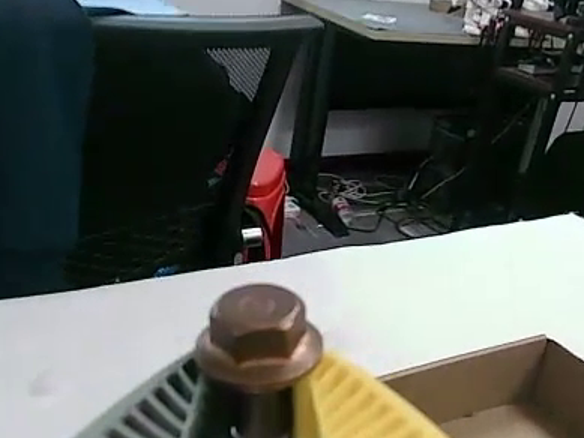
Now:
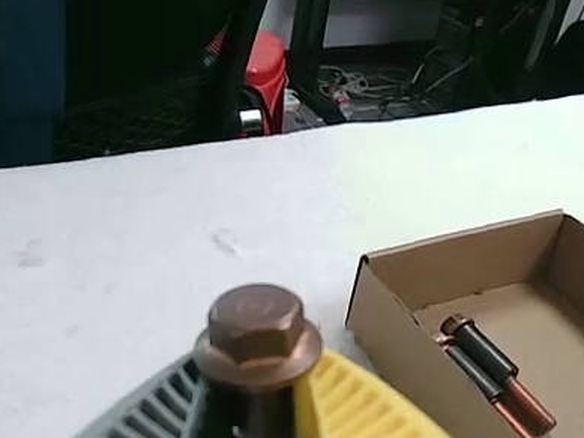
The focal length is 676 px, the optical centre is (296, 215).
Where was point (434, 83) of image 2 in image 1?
[430, 190]
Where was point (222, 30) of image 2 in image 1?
[226, 157]
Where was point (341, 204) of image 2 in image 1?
[338, 328]
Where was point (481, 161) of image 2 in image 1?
[470, 282]
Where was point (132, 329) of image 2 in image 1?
out of view
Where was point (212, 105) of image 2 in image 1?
[215, 225]
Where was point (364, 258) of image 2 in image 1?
hidden
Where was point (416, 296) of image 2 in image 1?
hidden
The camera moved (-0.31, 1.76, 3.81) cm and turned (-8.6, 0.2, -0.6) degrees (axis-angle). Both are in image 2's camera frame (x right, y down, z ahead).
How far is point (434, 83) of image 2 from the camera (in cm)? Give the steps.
In image 1: (430, 190)
Lens distortion: small
Without the rotation = (430, 190) rotated by (8.6, -0.2, 0.6) degrees = (431, 89)
Parallax in y = 89 - 83 = 6 px, too small to triangulate
Estimated depth ≈ 242.4 cm
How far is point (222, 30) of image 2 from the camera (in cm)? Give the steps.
In image 1: (226, 157)
Lens distortion: small
Without the rotation = (226, 157) rotated by (8.6, -0.2, 0.6) degrees = (223, 52)
Parallax in y = 52 - 30 = 22 px
Pixels from centre = 52 - 215 = -163 px
Depth = (focal length · move down - pixels from centre · move ahead) / parallax = (676 · 1.76 - (-163) · 3.81) / 22 = (1189.76 - (-621.03)) / 22 = 1810.79 / 22 = 82.3 cm
